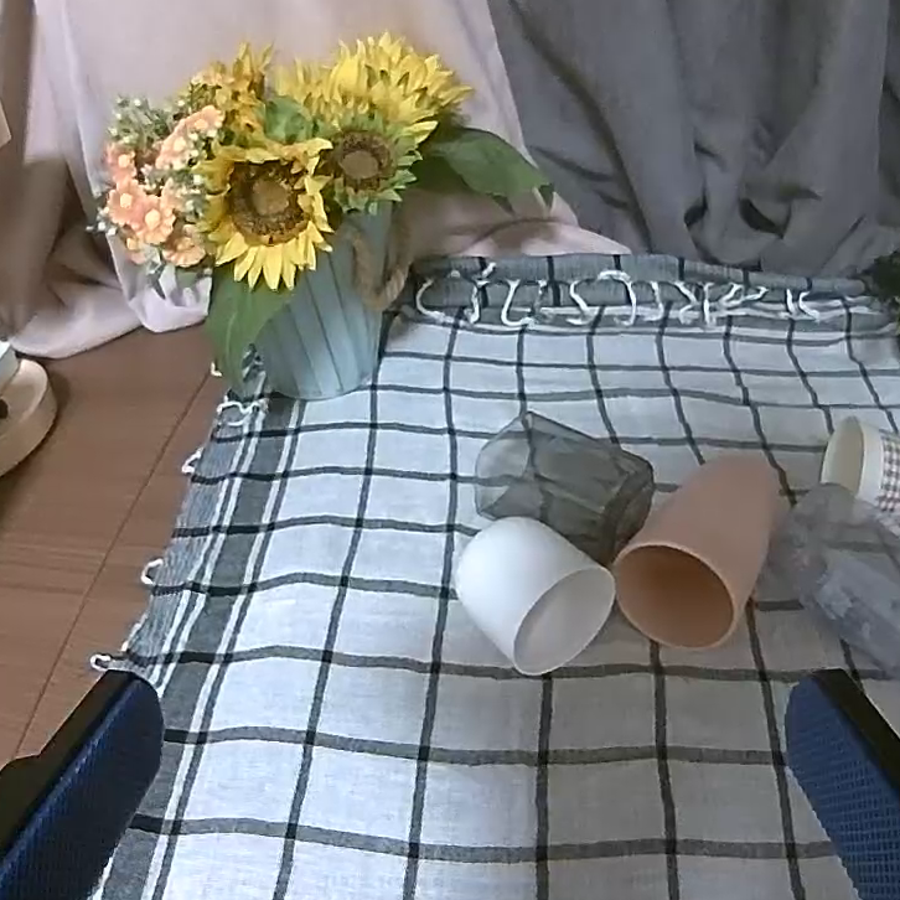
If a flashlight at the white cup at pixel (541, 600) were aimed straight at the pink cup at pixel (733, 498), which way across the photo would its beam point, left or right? right
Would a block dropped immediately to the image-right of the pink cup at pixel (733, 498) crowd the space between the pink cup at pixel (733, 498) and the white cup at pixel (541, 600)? no
